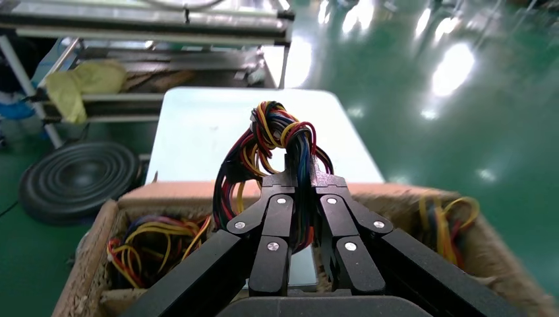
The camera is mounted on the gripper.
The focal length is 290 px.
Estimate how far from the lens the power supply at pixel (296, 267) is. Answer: Its depth is about 28.1 centimetres.
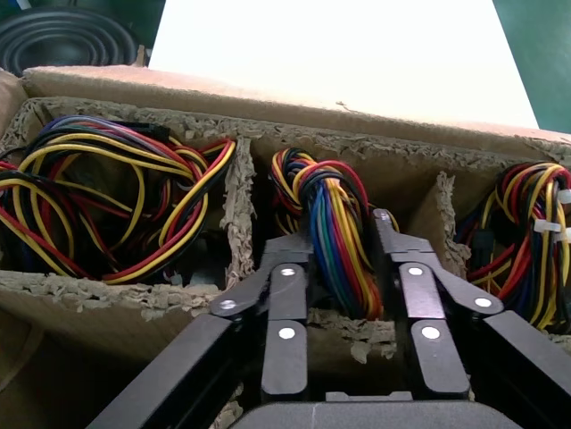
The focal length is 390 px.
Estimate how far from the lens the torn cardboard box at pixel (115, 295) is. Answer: Its depth is about 14.7 centimetres.
